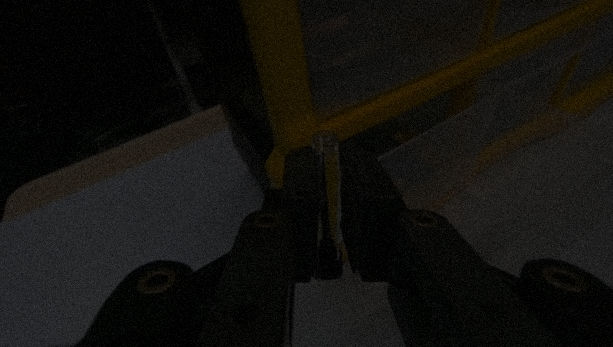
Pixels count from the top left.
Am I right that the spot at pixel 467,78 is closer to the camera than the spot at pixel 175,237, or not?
yes
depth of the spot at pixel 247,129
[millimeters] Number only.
185
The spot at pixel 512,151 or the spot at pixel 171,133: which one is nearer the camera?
spot at pixel 512,151
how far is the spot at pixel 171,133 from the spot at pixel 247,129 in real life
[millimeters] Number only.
286
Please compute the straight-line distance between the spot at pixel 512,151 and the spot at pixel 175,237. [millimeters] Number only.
308
